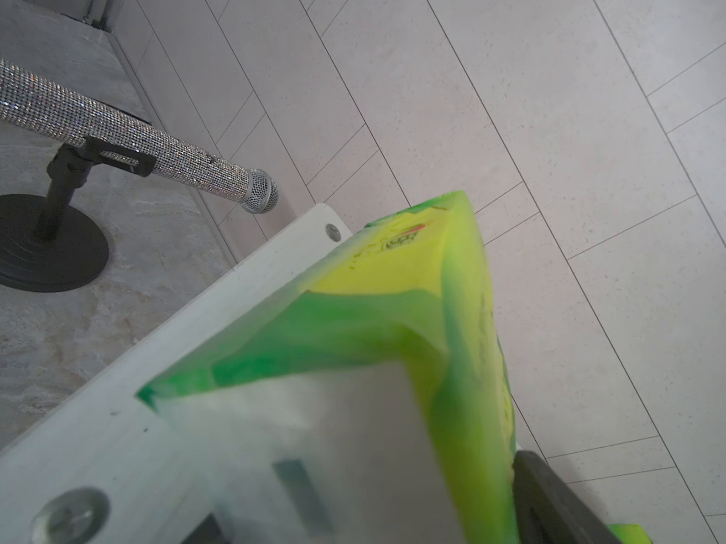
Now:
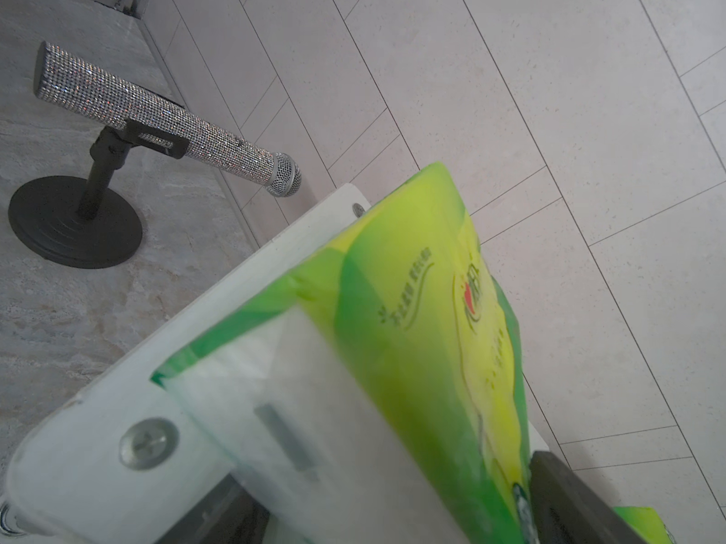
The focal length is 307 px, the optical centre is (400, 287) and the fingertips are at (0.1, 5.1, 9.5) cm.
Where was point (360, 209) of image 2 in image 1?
[334, 230]
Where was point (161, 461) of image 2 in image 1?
[84, 541]
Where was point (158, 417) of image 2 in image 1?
[85, 486]
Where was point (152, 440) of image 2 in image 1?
[74, 517]
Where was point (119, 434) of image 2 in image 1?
[32, 514]
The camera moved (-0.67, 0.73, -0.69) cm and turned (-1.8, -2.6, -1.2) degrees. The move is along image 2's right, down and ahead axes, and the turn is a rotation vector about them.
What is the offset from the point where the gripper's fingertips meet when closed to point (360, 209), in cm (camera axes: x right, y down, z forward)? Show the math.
Same point in image 1: (334, 230)
Lens distortion: small
Without the rotation = (334, 230) rotated by (1.8, 2.6, 1.2) degrees = (349, 219)
Disparity in x = 349 − 360 = -11 px
Pixels from centre = 349 − 400 = -51 px
Depth = (focal length × move right − pixels from centre × move ahead) / disparity = (307 × (-0.67) − (-51) × (-0.69)) / (-11) = (-205.69 − 35.19) / (-11) = -240.88 / (-11) = 21.9 cm
Right of the camera ≈ -2.9 cm
Down from the camera ≈ -5.2 cm
From the fingertips = (right, down, depth) − fingertips = (-2.9, -5.2, 21.9) − (0.1, 5.1, 9.5) = (-3.0, -10.3, 12.4) cm
Between the fingers? no
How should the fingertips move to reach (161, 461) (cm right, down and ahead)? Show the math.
Same point in image 1: (84, 541)
Lens distortion: small
Without the rotation = (84, 541) rotated by (1.8, 2.6, 1.2) degrees = (114, 509)
Disparity in y = 509 − 461 = 48 px
Pixels from centre = 509 − 287 = 222 px
Depth = (focal length × move down − pixels from centre × move ahead) / disparity = (307 × 0.73 − 222 × (-0.69)) / 48 = (224.11 − (-153.18)) / 48 = 377.29 / 48 = 7.9 cm
Right of the camera ≈ -6.1 cm
Down from the camera ≈ 4.1 cm
From the fingertips = (right, down, depth) − fingertips = (-6.1, 4.1, 7.9) − (0.1, 5.1, 9.5) = (-6.2, -1.0, -1.6) cm
Between the fingers? no
